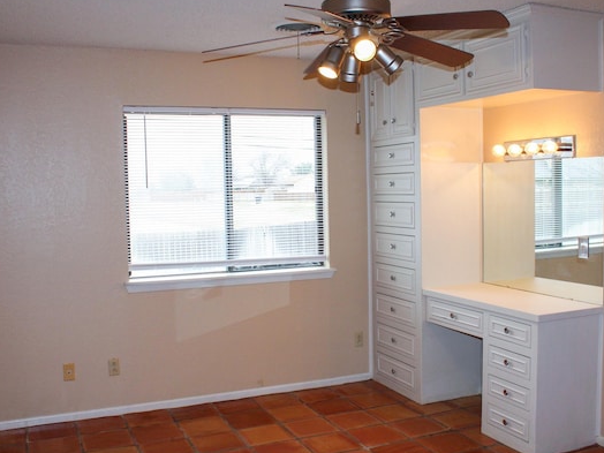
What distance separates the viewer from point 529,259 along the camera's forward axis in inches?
159

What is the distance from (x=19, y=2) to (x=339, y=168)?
2459 mm

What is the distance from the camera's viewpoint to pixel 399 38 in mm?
2401

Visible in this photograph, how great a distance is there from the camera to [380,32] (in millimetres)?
2319

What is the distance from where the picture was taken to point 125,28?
3681mm

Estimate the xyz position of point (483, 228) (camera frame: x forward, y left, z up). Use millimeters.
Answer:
(4517, -1276, -16)

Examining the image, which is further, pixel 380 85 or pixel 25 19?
pixel 380 85

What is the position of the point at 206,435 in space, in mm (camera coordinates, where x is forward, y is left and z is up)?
(3962, 591, -1297)

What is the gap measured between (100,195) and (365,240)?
78.1 inches

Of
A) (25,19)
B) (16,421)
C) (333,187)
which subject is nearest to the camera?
(25,19)

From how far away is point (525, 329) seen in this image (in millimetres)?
3504

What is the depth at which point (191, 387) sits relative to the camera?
449 cm

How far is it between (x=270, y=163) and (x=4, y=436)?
8.24 feet

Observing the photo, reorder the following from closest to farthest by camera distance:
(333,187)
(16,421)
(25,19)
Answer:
(25,19) < (16,421) < (333,187)

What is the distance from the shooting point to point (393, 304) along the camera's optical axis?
4685mm

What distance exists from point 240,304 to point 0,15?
93.1 inches

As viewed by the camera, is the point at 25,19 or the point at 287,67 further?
the point at 287,67

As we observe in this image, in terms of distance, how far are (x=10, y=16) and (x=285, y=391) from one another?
120 inches

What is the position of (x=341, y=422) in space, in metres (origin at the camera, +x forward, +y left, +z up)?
(4.14, -0.26, -1.27)

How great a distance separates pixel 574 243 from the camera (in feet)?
12.2

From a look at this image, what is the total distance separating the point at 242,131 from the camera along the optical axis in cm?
459

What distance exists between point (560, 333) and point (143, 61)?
121 inches
